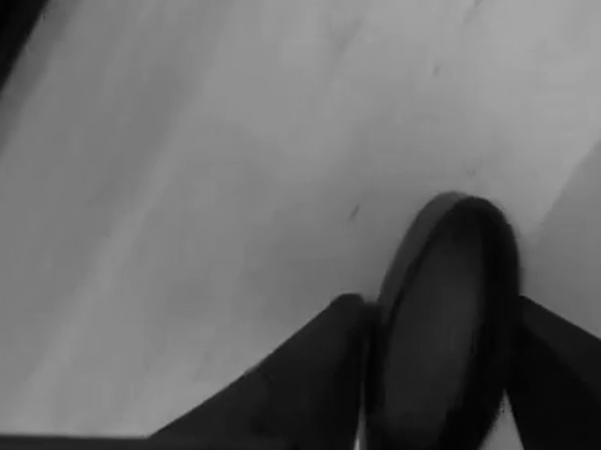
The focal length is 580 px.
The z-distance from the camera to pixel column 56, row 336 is 11.1cm.
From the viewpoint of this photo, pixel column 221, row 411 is 6.5cm away.
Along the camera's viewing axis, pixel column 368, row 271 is 10.0cm out.
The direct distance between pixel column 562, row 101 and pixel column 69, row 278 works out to 9.1cm.
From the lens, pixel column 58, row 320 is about 11.0cm away.
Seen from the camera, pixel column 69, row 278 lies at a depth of 10.9cm.
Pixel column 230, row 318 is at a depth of 10.5cm.
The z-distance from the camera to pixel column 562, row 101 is 9.1cm.
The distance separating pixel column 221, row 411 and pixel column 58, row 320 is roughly 5.7cm.
